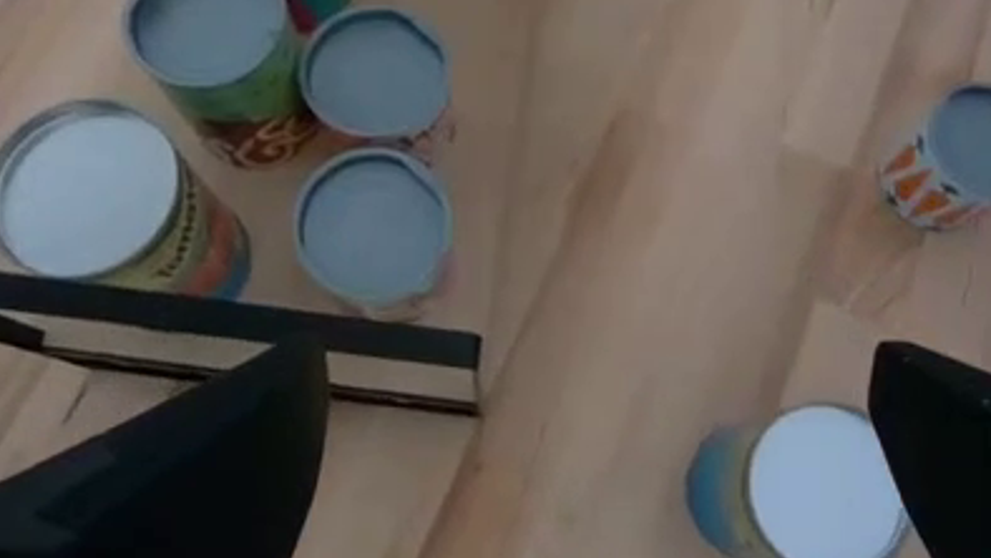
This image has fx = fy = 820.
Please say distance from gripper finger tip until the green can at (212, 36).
10.8 inches from the fingertips.
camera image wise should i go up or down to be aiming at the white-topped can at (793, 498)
Head down to aim at the white-topped can at (793, 498).
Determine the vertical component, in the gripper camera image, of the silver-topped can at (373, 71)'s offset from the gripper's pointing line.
A correction of 0.2 inches up.
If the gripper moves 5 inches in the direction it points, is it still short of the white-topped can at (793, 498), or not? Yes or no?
Yes.
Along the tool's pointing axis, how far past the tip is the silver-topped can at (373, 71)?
10.2 inches or so.
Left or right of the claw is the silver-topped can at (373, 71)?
That's left.
